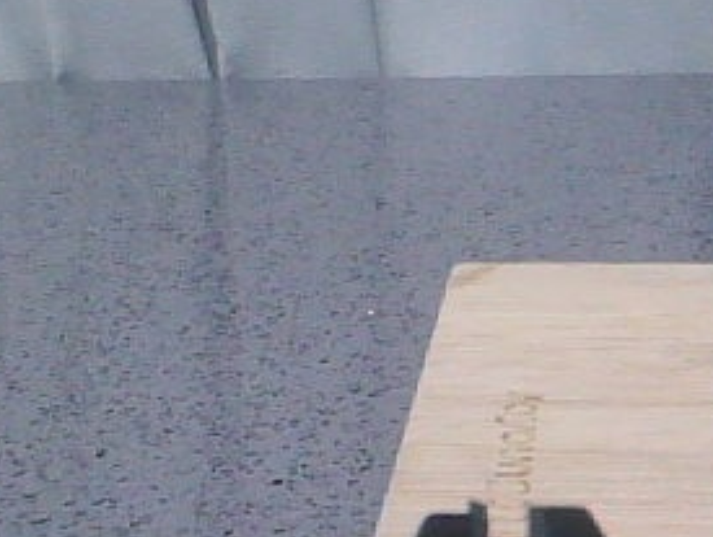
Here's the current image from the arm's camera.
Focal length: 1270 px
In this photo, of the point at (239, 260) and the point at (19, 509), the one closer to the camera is the point at (19, 509).
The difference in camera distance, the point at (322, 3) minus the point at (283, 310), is 11 inches.
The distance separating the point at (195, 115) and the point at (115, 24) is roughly 4 inches.
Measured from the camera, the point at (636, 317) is 13 inches away.
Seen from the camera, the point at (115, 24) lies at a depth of 27 inches.
